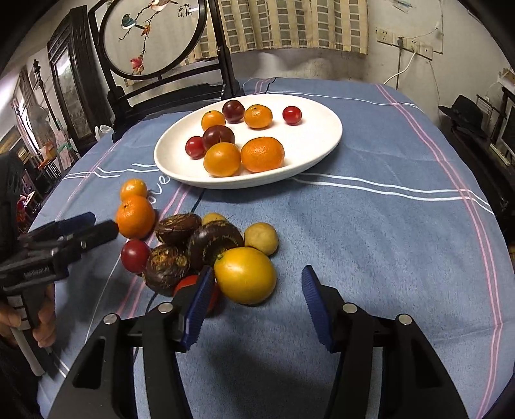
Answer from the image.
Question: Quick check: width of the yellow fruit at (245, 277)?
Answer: About 0.036 m

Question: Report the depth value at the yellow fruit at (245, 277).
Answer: About 0.111 m

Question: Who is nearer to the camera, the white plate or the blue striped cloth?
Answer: The blue striped cloth

